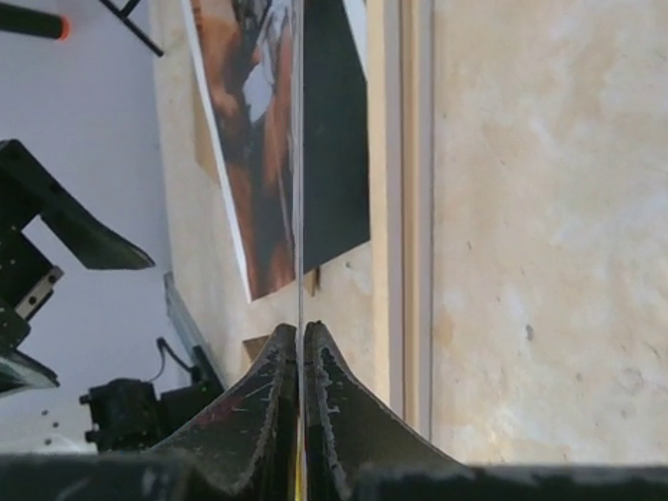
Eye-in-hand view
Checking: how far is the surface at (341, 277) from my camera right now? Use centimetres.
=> 38.0 centimetres.
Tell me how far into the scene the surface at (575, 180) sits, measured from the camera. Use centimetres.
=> 20.1 centimetres.
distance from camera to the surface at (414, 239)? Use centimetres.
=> 28.2 centimetres.
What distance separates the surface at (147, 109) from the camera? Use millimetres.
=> 896 millimetres.
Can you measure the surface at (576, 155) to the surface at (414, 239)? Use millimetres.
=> 96 millimetres.
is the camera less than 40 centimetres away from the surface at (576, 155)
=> Yes.
